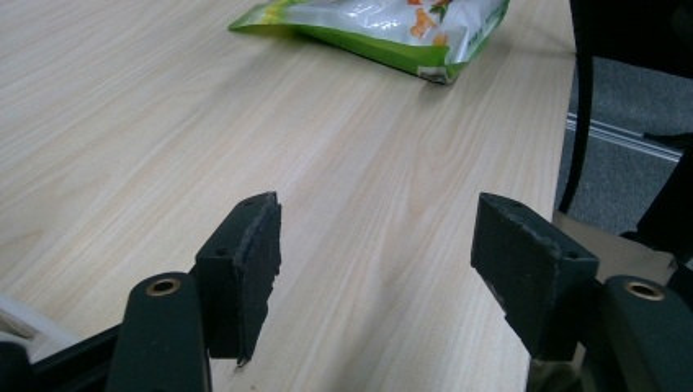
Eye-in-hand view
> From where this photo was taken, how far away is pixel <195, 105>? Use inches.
approx. 9.6in
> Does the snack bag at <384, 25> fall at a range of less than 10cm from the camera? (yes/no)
no
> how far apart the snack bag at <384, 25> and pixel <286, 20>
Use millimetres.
approx. 79mm
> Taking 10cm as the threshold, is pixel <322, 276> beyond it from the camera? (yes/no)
yes
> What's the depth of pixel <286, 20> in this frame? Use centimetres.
approx. 27.8cm
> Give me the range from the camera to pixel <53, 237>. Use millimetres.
approx. 180mm
